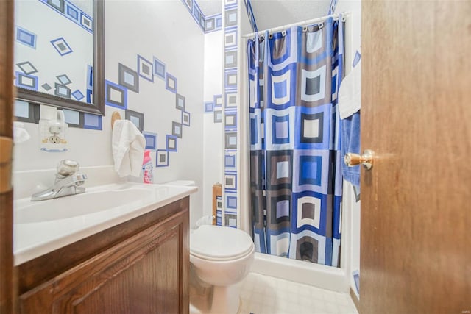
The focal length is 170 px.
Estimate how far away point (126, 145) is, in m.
0.867
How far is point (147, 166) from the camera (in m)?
1.058
